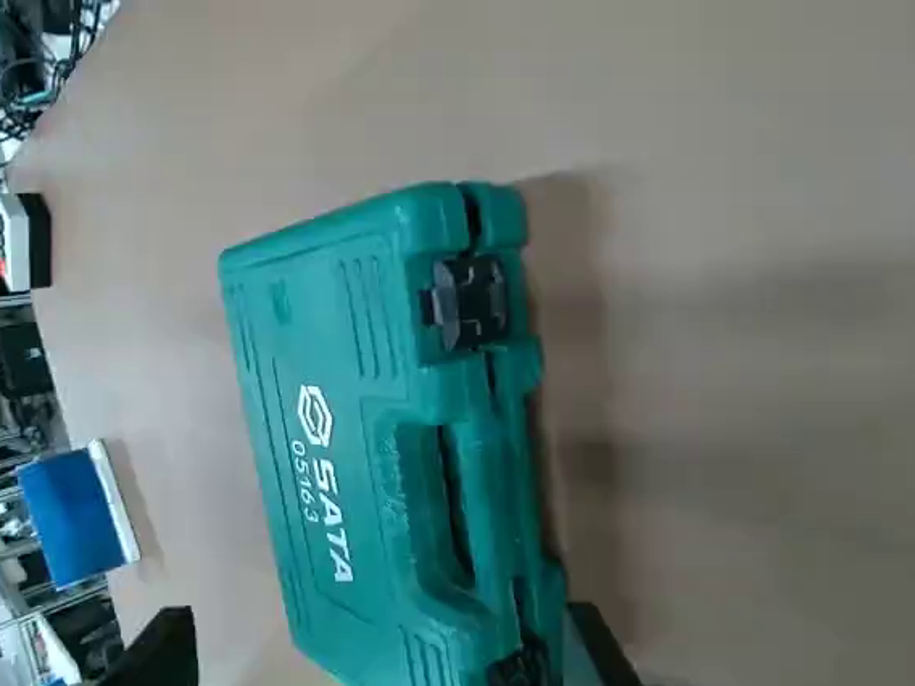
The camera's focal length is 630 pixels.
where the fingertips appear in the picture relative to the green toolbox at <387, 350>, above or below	below
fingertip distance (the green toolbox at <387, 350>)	18.7 cm
